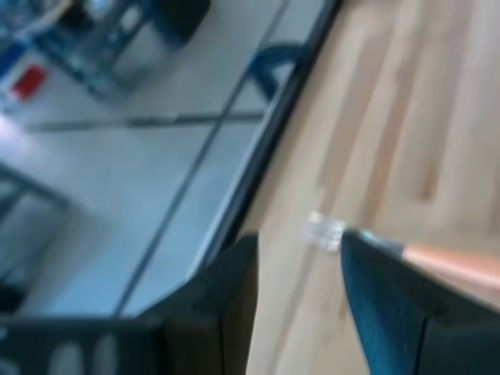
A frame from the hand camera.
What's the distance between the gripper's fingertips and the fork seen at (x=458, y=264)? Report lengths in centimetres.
18.0
